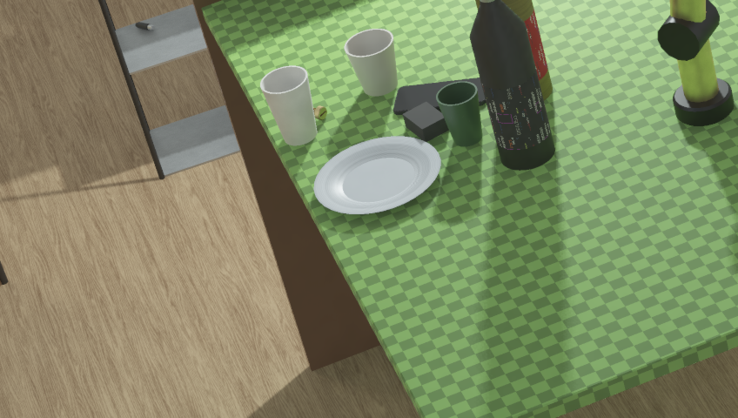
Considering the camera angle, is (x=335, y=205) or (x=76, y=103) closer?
(x=335, y=205)

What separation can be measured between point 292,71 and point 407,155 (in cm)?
25.5

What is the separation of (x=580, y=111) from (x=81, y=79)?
240.7 centimetres

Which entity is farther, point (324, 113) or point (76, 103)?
point (76, 103)

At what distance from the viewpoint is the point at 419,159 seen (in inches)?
171.52

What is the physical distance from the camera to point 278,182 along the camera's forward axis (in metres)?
5.170

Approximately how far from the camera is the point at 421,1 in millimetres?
4771

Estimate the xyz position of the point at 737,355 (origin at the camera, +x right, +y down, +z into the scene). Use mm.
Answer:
(694, 276, 5145)

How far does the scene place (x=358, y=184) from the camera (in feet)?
14.272

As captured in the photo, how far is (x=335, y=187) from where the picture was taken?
14.274 ft

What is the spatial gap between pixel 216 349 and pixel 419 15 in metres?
1.098

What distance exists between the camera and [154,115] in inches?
249.52

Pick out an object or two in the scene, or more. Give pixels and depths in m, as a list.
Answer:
- block [426, 122]: 4.408 m

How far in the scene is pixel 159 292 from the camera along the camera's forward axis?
226.71 inches

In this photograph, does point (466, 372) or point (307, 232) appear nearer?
point (466, 372)

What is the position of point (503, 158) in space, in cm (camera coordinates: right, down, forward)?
(21.1, -7.9, 429.2)

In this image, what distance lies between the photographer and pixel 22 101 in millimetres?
6532

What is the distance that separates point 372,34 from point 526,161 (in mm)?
438
